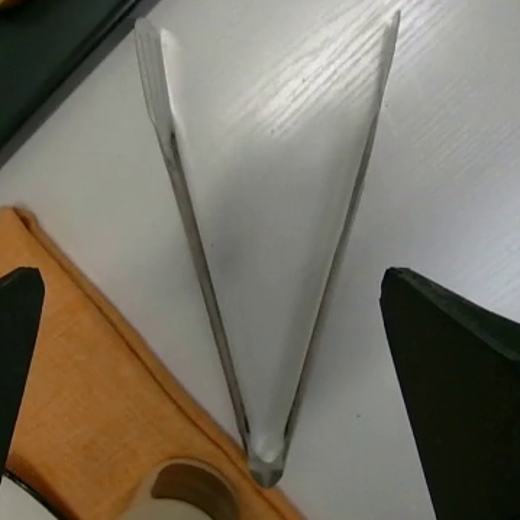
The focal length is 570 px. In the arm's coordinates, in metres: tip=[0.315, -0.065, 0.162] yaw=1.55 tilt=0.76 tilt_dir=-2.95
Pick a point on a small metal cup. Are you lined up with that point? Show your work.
Small metal cup: pixel (183, 501)
Spot straight below the gripper: (277, 196)
Offset right in the picture ≈ -0.046 m
Offset up in the picture ≈ -0.162 m
Picture right, in the arm's axes = (cos(yaw), sin(yaw)) = (cos(1.55), sin(1.55)) = (0.021, 1.000)
Picture up, in the arm's axes = (-sin(yaw), cos(yaw)) = (-1.000, 0.021)
Move = offset right × picture right + offset up × picture up = -0.046 × (0.021, 1.000) + (-0.162) × (-1.000, 0.021) = (0.161, -0.049) m
Goal = tip + move = (0.315, -0.065) + (0.161, -0.049) = (0.476, -0.114) m
Distance to move = √(0.161² + (-0.049)²) = 0.168 m
Lined up (within 0.02 m)? 0.168 ≥ 0.02, so no
